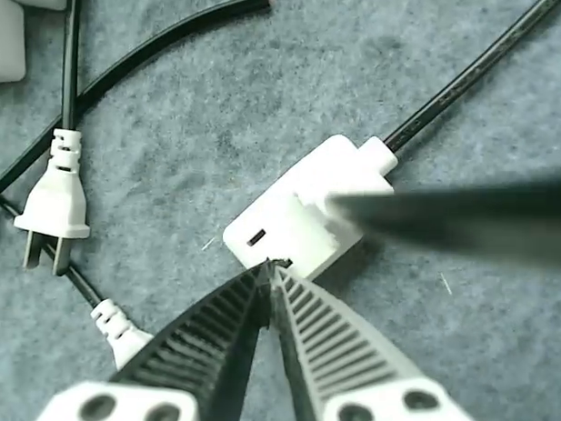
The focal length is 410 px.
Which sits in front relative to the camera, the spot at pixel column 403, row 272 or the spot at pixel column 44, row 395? the spot at pixel column 403, row 272
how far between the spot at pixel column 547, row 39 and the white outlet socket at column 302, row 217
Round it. 9 centimeters
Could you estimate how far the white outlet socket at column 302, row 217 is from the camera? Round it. 12 centimeters
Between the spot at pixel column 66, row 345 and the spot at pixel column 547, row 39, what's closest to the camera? the spot at pixel column 547, row 39
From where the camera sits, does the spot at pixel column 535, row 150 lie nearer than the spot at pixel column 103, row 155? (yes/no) yes
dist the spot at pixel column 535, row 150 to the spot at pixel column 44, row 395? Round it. 20 centimeters
